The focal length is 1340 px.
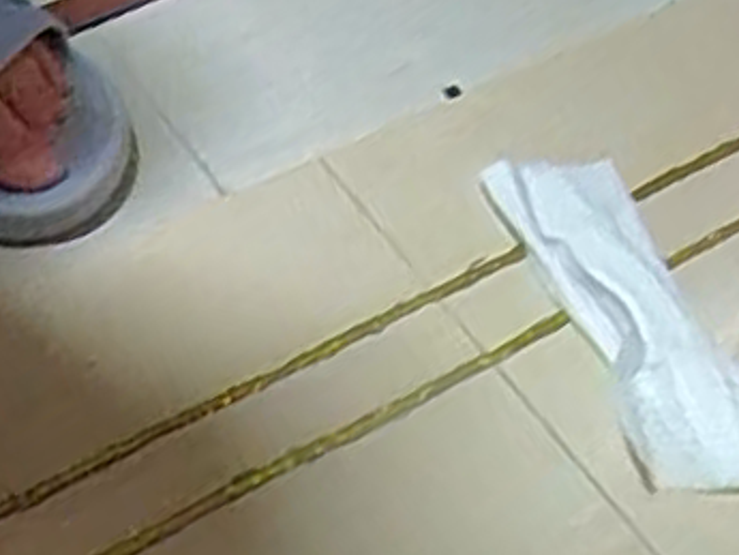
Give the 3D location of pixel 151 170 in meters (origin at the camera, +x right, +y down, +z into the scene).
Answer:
(-0.088, -0.043, 0.538)

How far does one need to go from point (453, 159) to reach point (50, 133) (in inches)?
6.42

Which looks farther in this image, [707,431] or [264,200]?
[264,200]

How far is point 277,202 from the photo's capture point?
0.536 meters

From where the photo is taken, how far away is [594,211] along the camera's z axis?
51.5cm

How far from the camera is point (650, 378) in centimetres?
47.0

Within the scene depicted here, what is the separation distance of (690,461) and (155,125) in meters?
0.253

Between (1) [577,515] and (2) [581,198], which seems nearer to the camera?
(1) [577,515]

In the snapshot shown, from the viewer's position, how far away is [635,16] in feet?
2.368

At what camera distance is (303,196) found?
1.737ft

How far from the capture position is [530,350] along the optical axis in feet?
1.567

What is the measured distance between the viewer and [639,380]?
1.542 feet

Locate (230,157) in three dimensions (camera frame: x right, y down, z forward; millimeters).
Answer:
(-56, -49, 542)

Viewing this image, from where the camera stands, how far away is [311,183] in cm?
52.9

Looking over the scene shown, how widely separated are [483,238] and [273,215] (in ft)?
0.279

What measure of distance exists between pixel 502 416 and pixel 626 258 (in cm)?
8.0

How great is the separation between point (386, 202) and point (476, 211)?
3.5cm

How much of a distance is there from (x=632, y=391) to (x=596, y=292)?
1.47 inches

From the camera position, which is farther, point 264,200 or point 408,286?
point 264,200

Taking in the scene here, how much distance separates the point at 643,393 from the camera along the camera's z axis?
18.45 inches

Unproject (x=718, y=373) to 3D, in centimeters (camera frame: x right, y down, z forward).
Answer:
(12.1, 3.3, 47.2)
